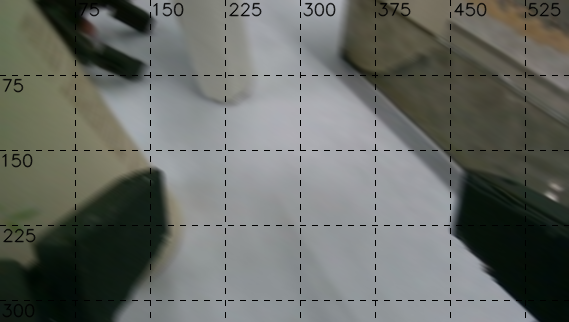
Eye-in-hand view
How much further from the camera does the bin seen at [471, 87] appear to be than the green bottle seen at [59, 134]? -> by 76 mm
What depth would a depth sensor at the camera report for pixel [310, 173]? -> I'd estimate 227 mm.
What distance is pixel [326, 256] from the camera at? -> Maybe 190 mm.
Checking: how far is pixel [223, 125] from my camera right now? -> 259 mm or so.
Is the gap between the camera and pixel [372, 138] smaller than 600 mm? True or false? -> True
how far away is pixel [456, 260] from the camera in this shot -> About 185 mm.
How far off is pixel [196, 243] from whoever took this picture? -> Roughly 199 mm from the viewpoint.
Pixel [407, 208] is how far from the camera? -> I'd estimate 207 mm.
